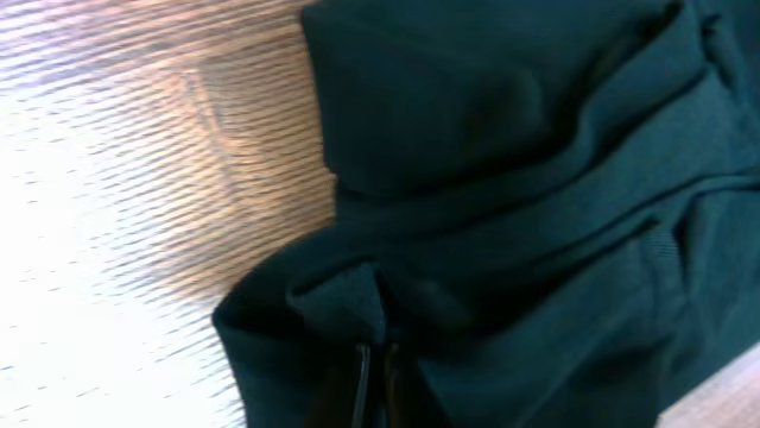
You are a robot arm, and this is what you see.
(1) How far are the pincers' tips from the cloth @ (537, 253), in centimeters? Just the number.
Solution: 7.2
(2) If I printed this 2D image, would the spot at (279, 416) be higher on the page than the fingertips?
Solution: no
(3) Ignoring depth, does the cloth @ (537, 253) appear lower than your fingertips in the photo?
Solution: no
